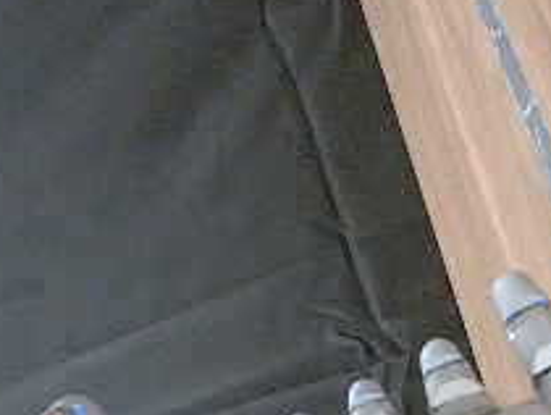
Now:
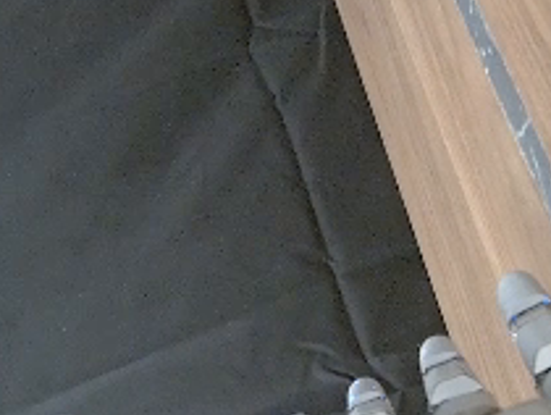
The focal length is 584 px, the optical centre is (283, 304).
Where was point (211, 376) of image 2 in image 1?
[228, 338]
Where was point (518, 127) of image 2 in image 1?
[524, 106]
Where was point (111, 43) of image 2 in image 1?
[128, 10]
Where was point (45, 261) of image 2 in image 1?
[69, 226]
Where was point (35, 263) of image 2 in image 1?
[59, 229]
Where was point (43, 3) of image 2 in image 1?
out of view
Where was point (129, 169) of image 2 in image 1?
[148, 137]
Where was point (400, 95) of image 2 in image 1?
[413, 68]
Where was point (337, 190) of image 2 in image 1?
[350, 159]
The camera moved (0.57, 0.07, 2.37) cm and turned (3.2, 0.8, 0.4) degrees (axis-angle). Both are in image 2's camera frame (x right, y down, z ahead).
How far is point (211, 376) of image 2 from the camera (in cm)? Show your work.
In image 1: (228, 338)
Lens distortion: small
Corrected for the turn = (228, 338) rotated by (-3.2, -0.8, -0.4) degrees = (220, 371)
Parallax in x = 220 - 211 = 9 px, too small to triangulate
Estimated depth ~ 50.3 cm
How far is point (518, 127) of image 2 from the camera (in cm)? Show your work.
In image 1: (524, 106)
Lens distortion: small, but non-square pixels can throw off triangulation
Estimated depth ~ 24.6 cm
